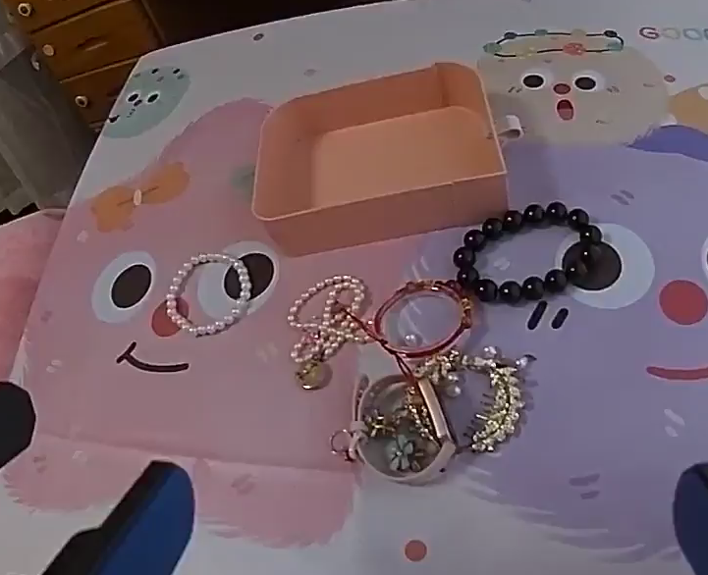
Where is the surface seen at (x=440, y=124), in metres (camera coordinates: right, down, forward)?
(0.069, -0.134, 0.476)

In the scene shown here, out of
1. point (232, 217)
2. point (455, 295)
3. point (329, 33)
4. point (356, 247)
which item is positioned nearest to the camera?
point (455, 295)

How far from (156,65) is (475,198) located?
46.8 cm

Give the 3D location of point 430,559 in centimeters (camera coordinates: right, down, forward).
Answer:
(4.0, 15.3, 31.0)

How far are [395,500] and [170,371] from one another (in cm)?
19.3

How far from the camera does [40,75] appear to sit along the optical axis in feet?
4.347

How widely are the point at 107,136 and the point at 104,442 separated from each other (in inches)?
13.90

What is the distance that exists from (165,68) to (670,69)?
21.36 inches

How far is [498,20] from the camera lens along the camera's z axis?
541mm

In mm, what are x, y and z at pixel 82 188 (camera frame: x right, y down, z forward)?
(-284, -101, 575)

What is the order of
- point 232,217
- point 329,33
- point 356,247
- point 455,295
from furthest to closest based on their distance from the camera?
point 329,33 > point 232,217 > point 356,247 > point 455,295

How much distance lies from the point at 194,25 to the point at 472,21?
890 mm

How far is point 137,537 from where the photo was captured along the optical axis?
0.093 meters

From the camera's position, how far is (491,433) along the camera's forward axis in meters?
0.336

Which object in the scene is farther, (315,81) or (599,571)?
(315,81)

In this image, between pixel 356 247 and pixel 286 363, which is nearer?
pixel 286 363

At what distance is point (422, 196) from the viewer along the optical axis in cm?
39.2

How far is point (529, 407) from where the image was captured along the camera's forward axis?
339mm

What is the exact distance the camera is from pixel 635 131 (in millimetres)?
424

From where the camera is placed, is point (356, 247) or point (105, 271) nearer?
point (356, 247)

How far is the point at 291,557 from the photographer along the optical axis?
332 millimetres

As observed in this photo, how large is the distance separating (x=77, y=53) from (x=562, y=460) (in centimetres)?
134.3

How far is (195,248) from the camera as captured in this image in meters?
0.481
